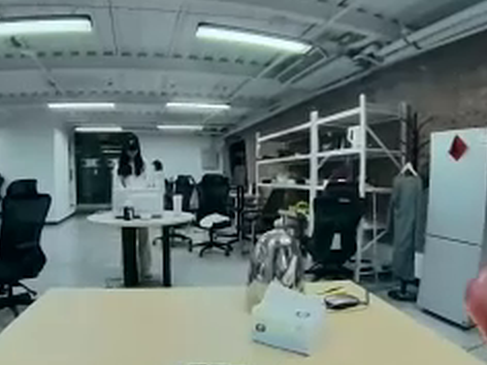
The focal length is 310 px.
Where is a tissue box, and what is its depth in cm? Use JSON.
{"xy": [287, 318], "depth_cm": 57.7}
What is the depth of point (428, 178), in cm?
266.4
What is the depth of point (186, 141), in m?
5.299
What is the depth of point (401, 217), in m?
2.522
